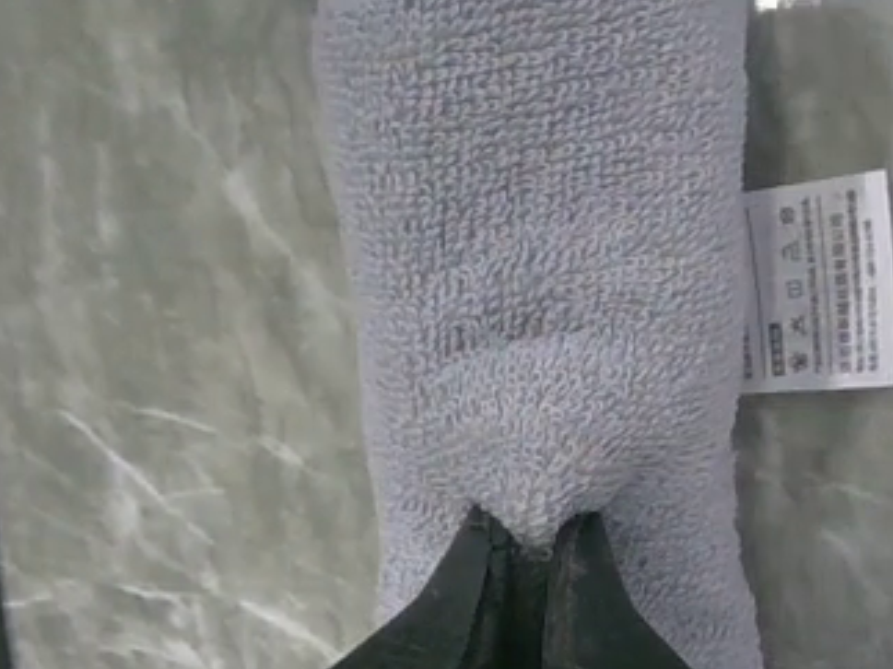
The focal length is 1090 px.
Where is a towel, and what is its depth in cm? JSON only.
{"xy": [529, 62], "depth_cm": 12.7}
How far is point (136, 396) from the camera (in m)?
0.237
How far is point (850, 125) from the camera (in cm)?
15.9
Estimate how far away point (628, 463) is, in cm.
13.8
